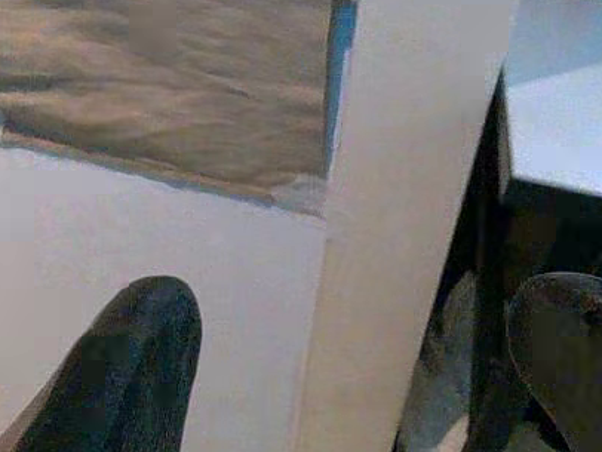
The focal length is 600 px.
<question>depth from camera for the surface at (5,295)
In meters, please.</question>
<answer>0.626 m.</answer>
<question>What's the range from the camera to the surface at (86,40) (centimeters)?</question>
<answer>The camera is 43.4 cm from the surface at (86,40).</answer>
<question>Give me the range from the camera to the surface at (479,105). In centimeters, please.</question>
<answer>About 38.8 cm from the camera.</answer>
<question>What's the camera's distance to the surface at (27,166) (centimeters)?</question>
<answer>The depth is 52.7 cm.</answer>
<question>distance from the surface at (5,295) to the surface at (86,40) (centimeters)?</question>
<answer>Just about 31.8 cm.</answer>
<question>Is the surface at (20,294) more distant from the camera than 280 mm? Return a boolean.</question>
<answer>True</answer>
